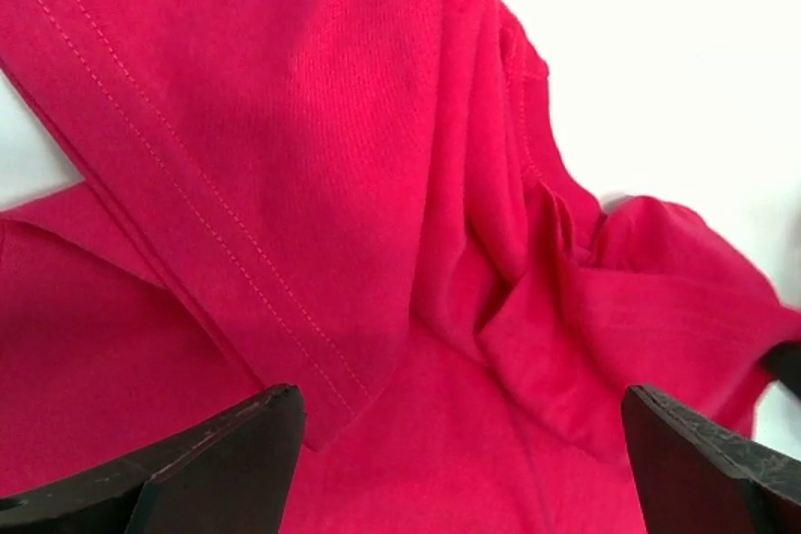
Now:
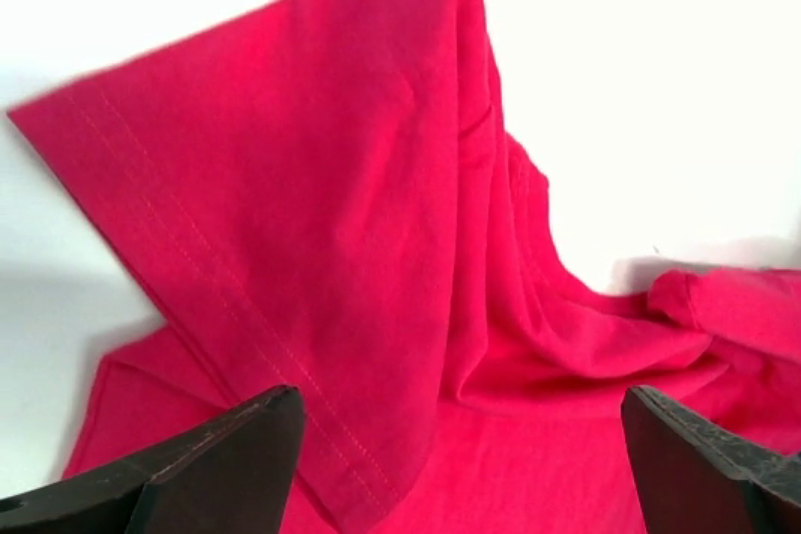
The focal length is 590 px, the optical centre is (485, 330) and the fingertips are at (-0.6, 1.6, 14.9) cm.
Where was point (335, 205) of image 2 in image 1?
[287, 32]
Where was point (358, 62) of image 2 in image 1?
out of view
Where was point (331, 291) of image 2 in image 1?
[285, 142]
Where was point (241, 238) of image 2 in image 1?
[172, 70]
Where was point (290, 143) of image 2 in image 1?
out of view
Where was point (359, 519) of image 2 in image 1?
[324, 421]
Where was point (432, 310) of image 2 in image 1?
[408, 176]
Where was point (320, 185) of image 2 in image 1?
[269, 7]
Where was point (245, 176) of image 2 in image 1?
out of view
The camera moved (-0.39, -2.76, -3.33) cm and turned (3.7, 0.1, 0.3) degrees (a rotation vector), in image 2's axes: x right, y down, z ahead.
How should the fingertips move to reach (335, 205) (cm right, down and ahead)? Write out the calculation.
Match in image 1: (287, 32)
Lens distortion: small
Without the rotation = (287, 32) rotated by (-3.7, -0.1, -0.3) degrees = (290, 79)
Disparity in y = 79 - 205 = -126 px
Pixels from centre = 79 - 330 = -251 px
Depth = (focal length · move down - pixels from centre · move ahead) / disparity = (590 · (-2.76) - (-251) · (-3.33)) / (-126) = (-1628.4 - 835.83) / (-126) = -2464.23 / (-126) = 19.6 cm
Right of the camera = (x - centre x) · depth / focal length = (335 - 485) · 19.6 / 590 = -5.0 cm
Down from the camera = (y - centre y) · depth / focal length = (205 - 330) · 19.6 / 590 = -4.2 cm
From the fingertips = (right, down, depth) - fingertips = (-5.0, -4.2, 19.6) - (-0.6, 1.6, 14.9) = (-4.4, -5.8, 4.7) cm
Is that point where the fingertips would close? no
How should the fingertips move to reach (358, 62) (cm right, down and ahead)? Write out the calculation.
Match in image 1: out of view, so can't triangulate
Depth ≈ 18.7 cm
Right of the camera = (x - centre x) · depth / focal length = (358 - 485) · 18.7 / 590 = -4.0 cm
Down from the camera = (y - centre y) · depth / focal length = (62 - 330) · 18.7 / 590 = -8.5 cm
From the fingertips = (right, down, depth) - fingertips = (-4.0, -8.5, 18.7) - (-0.6, 1.6, 14.9) = (-3.4, -10.1, 3.8) cm
Is that point where the fingertips would close? no
